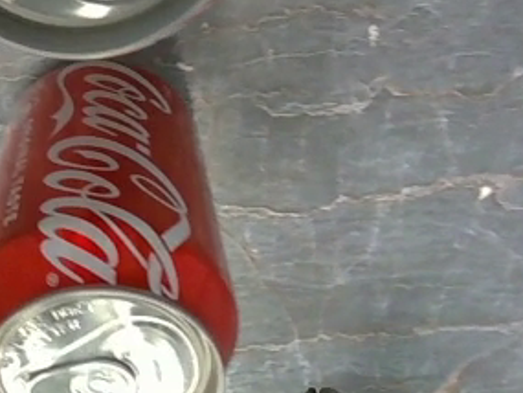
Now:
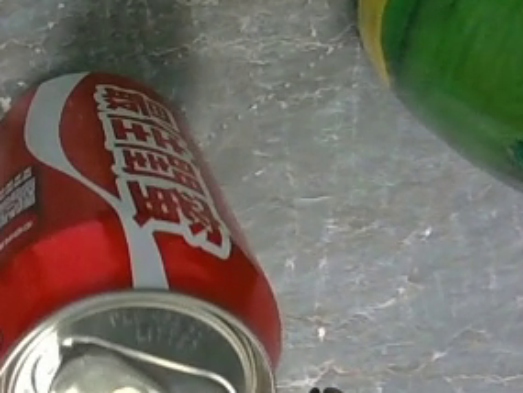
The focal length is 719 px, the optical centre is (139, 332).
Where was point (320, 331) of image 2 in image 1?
[370, 31]
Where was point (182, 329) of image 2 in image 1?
moved
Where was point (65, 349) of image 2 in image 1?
moved
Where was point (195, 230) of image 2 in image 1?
moved
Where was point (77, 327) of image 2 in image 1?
moved
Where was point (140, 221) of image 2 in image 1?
moved
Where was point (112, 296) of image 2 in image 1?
moved
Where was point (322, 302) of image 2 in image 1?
out of view
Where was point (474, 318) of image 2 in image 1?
out of view
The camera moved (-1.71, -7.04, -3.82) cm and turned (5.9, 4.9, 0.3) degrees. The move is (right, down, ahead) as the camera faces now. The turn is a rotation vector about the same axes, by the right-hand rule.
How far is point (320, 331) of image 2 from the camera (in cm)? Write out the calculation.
In image 1: (370, 31)
Lens distortion: small
Corrected for the turn = (370, 31) rotated by (-5.9, -4.9, -0.3) degrees = (296, 119)
Disparity in y = 119 - 331 = -212 px
Pixels from centre = 119 - 332 = -213 px
Depth = (focal length * move down - pixels from centre * move ahead) / disparity = (719 * (-7.04) - (-213) * (-3.82)) / (-212) = (-5061.76 - 813.66) / (-212) = -5875.42 / (-212) = 27.7 cm
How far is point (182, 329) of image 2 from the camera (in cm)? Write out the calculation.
In image 1: it moved, so can't triangulate
Depth ~ 12.5 cm
